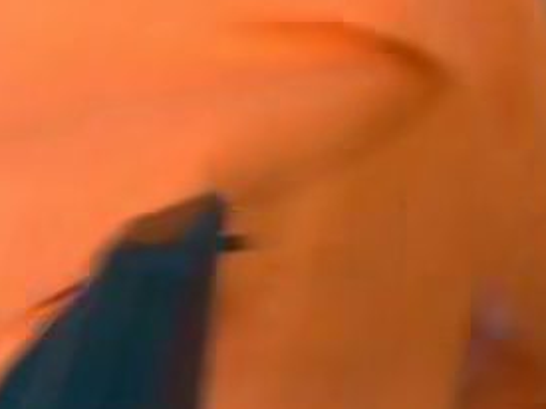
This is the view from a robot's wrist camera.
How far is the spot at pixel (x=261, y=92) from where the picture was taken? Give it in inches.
The depth is 4.5 inches.
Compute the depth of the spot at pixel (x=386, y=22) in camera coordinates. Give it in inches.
That's 4.1 inches.
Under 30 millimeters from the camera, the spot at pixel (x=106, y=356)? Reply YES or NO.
NO.
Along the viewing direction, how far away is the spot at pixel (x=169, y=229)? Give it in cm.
Depth: 9.0 centimeters.
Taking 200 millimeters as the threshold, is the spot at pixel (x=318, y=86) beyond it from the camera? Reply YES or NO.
NO.
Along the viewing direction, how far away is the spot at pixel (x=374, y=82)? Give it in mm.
It's 107 millimeters away.
